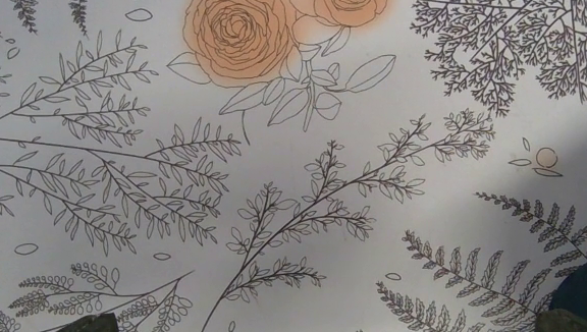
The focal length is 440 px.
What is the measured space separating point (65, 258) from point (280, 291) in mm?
75

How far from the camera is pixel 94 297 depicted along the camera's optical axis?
0.153 meters

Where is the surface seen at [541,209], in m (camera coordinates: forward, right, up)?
(0.148, 0.086, -0.015)

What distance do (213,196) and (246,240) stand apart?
0.75 inches

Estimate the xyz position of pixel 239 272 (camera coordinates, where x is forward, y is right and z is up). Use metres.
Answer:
(0.151, -0.018, -0.037)

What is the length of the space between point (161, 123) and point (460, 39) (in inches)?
4.28

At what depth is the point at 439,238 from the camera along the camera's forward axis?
0.149 m

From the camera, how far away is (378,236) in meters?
0.150

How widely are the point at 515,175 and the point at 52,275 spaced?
0.164m

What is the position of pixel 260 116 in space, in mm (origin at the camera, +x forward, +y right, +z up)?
(155, -11, 17)

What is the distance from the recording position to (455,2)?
15.4 cm

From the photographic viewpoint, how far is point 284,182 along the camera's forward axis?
6.02 inches

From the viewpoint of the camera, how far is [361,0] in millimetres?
156

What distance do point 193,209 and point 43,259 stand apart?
55 millimetres

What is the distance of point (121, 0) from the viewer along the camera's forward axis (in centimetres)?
16.0

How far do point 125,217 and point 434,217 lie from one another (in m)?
0.107

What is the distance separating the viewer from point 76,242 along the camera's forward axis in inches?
6.09

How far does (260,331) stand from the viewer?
15.0cm
